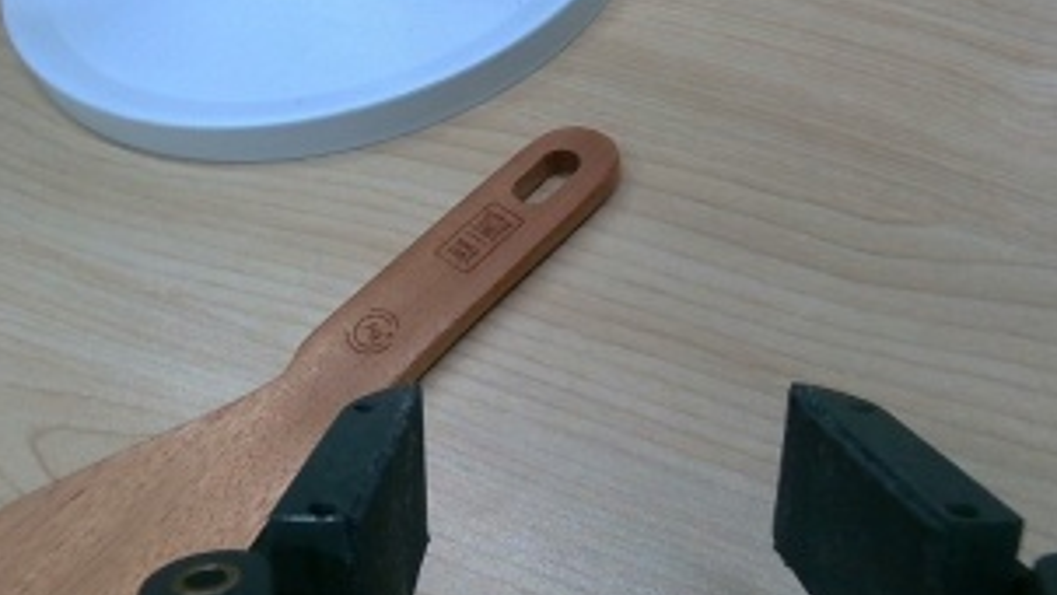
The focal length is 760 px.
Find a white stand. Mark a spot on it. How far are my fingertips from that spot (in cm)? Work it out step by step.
Where the fingertips would meet: at (597, 436), depth: about 11.2 cm
White stand: at (222, 68), depth: about 21.3 cm
Ahead = object depth - fingertip depth = 21.3 - 11.2 = 10.1 cm
Right of the fingertips: about -9.8 cm
Down from the fingertips: about -9.8 cm
Distance = sqrt(ahead^2 + right^2 + down^2) = sqrt(10.1^2 + (-9.8)^2 + (-9.8)^2) = 17.1 cm
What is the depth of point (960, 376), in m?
0.156
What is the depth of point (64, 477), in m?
0.165
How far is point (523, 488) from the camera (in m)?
0.154
